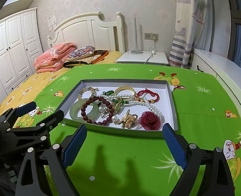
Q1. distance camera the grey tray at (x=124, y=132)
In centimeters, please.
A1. Estimated at 18.5 centimetres.

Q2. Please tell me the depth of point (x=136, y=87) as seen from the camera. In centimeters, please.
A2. Roughly 31.7 centimetres.

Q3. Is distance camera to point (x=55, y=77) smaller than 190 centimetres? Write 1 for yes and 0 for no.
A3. 1

